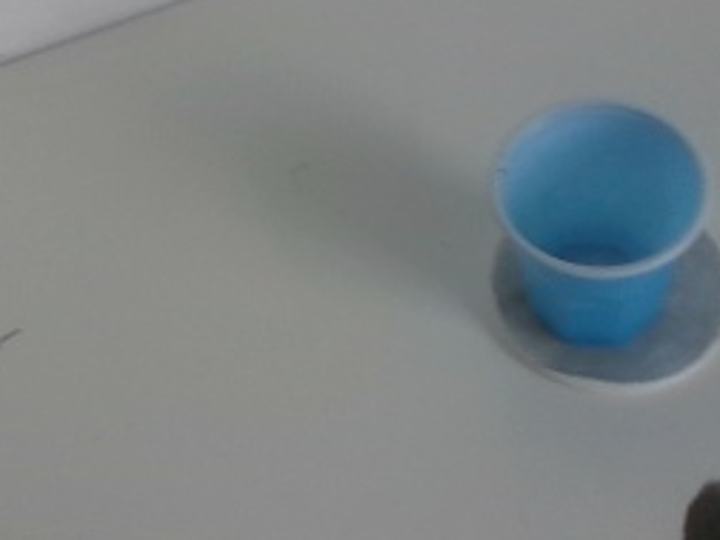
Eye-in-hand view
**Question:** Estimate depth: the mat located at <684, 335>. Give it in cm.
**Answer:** 50.4 centimeters

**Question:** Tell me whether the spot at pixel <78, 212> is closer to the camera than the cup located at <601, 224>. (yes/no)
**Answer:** no

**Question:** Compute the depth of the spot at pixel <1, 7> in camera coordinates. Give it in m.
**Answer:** 0.592 meters

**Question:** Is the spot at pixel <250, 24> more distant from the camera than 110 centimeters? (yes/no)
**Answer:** no

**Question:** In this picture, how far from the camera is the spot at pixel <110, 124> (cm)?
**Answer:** 60.0 centimeters

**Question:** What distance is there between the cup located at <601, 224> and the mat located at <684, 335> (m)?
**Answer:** 0.053 meters

